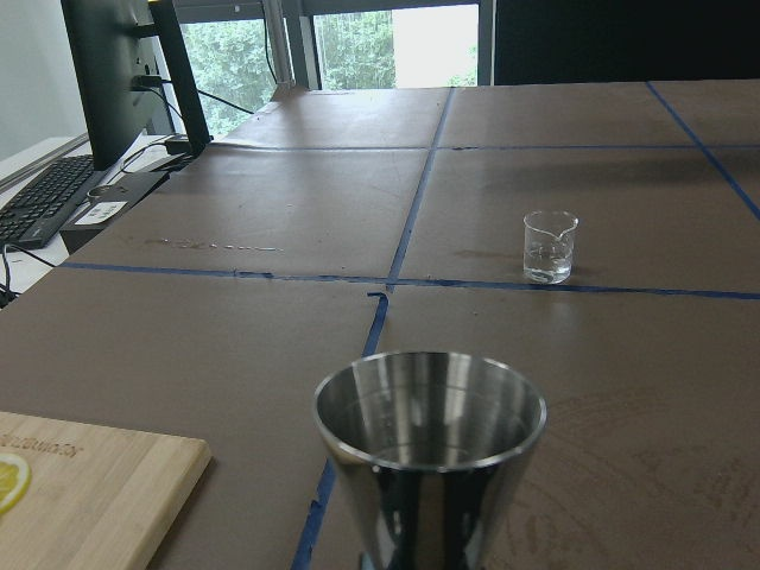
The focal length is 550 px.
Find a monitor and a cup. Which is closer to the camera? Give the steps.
Monitor: at (112, 32), depth ≈ 85.0 cm
Cup: at (550, 255), depth ≈ 53.4 cm
Depths: 53.4 < 85.0
Closer: cup
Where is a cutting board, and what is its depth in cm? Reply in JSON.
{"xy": [109, 487], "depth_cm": 35.2}
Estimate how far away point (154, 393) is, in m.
0.45
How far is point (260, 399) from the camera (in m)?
0.44
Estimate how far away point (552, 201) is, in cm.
69.8
